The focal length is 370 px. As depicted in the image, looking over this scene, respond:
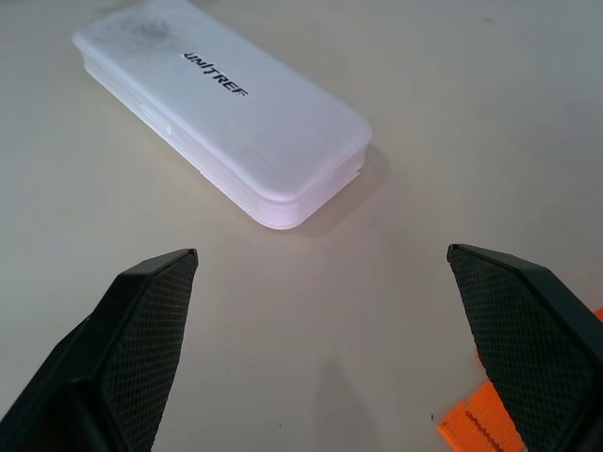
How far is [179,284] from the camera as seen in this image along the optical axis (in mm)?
89

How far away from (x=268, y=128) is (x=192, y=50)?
0.070 m

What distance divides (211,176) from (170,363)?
11.4 centimetres

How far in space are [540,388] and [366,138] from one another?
12.9 centimetres

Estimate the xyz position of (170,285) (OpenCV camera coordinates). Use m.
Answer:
(-0.028, 0.013, 0.082)

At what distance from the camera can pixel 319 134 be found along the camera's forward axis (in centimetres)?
16.9

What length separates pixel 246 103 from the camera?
6.93 inches

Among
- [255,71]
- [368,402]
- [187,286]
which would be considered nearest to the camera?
[187,286]

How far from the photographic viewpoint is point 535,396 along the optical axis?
66 mm

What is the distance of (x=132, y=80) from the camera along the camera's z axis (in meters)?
0.181

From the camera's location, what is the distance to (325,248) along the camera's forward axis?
17.4 centimetres

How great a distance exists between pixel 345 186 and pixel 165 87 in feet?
0.333

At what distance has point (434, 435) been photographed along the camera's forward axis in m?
0.131

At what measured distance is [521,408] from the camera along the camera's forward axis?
70 mm

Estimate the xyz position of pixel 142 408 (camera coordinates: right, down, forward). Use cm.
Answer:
(-2.8, 3.3, 6.6)

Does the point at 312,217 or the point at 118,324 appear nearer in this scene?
the point at 118,324

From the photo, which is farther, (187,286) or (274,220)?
(274,220)

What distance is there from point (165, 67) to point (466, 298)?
17.5cm

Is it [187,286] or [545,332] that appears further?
[187,286]

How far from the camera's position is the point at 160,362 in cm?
7.5

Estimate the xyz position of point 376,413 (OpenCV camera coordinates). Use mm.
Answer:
(29, 69, 136)

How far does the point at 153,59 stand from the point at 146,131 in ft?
0.125

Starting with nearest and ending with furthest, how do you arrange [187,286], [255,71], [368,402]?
[187,286], [368,402], [255,71]
